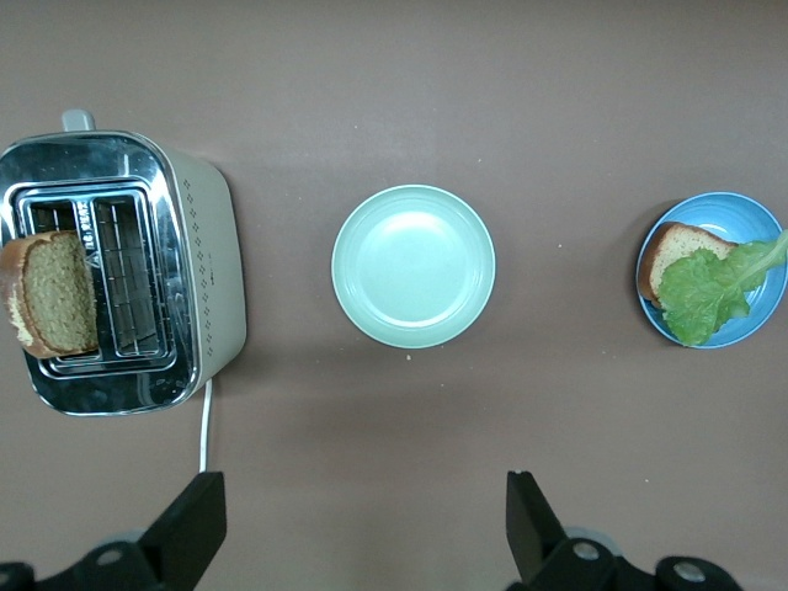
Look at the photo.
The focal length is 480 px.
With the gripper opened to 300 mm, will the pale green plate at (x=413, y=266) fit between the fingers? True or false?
true
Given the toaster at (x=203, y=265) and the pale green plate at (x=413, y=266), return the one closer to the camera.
the toaster
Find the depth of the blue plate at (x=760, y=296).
613 mm
